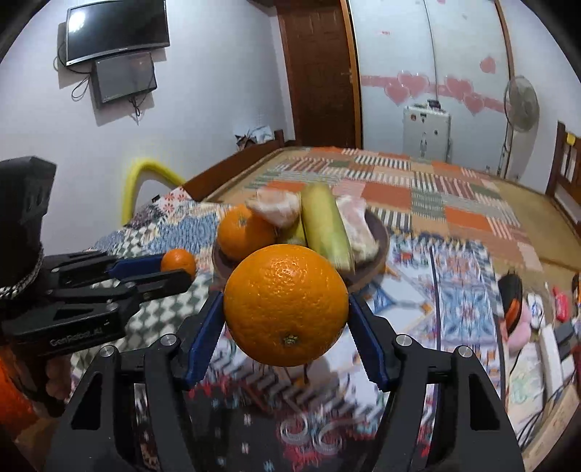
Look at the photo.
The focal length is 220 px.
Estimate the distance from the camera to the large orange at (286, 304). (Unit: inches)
Approximately 3.5 inches.
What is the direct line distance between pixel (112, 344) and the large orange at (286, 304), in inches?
Roughly 8.6 inches in a straight line.
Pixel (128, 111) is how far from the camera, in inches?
Looks like 35.9 inches.
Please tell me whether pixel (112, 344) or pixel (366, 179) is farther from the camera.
The farther one is pixel (366, 179).
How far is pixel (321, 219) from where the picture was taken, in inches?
The depth is 7.9 inches.
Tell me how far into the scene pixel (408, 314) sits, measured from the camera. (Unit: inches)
About 6.7 inches from the camera.
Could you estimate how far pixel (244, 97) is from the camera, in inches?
Somewhere near 71.2 inches.
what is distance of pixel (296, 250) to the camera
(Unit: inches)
About 4.2 inches from the camera.
